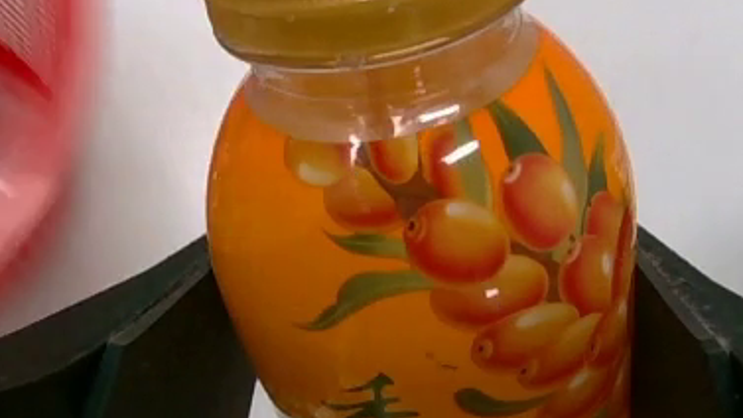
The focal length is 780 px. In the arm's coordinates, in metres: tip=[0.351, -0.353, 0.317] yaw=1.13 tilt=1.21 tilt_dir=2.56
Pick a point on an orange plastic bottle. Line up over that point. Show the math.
Orange plastic bottle: pixel (422, 239)
Going straight down, the gripper lands at: (438, 234)
Error right in the image ≈ -0.020 m
Error up in the image ≈ -0.013 m
Image right, in the arm's axes = (cos(yaw), sin(yaw)) = (cos(1.13), sin(1.13)) = (0.427, 0.904)
Image up, in the arm's axes = (-sin(yaw), cos(yaw)) = (-0.904, 0.427)
Move = error right × image right + error up × image up = -0.020 × (0.427, 0.904) + (-0.013) × (-0.904, 0.427) = (0.003, -0.024) m
New position = tip + move = (0.351, -0.353) + (0.003, -0.024) = (0.354, -0.377) m
Distance to move = √(0.003² + (-0.024)²) = 0.024 m
Already lined up (within 0.02 m)? 0.024 ≥ 0.02, so no
